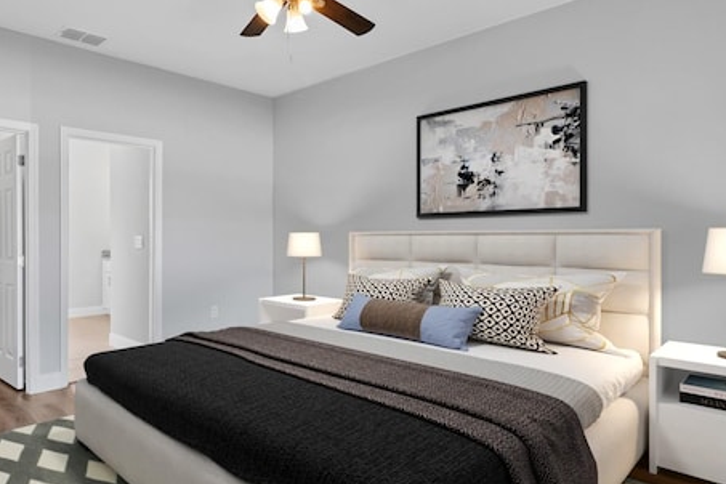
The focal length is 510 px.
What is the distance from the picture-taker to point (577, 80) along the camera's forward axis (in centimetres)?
326

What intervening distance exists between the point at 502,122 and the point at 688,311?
1565 millimetres

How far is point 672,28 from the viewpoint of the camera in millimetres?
2938

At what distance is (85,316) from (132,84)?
13.5 feet

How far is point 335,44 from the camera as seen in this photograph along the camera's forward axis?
3.82 metres

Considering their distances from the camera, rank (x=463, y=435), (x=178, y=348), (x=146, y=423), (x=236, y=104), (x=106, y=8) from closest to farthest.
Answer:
(x=463, y=435)
(x=146, y=423)
(x=178, y=348)
(x=106, y=8)
(x=236, y=104)

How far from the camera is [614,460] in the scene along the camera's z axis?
2250 millimetres

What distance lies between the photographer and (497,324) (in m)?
2.81

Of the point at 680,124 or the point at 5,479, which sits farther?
the point at 680,124

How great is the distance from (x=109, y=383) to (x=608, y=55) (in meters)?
3.30

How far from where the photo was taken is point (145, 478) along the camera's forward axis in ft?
6.65

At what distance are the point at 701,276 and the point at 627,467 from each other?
111 centimetres

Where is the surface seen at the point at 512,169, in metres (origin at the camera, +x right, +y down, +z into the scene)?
(0.98, -0.49, 3.50)

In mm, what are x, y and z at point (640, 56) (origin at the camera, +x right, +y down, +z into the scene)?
(1562, -1054, 3038)

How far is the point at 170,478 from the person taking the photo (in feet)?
6.13

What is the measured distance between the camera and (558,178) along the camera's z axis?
333 cm

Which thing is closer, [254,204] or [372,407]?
[372,407]

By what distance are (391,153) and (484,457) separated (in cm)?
304

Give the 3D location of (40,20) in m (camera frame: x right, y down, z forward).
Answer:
(-2.17, -1.49, 3.23)

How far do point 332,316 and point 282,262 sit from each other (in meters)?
1.43

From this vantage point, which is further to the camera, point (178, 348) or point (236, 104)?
point (236, 104)

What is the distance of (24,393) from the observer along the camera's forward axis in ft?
11.4

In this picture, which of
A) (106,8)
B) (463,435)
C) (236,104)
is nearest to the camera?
(463,435)
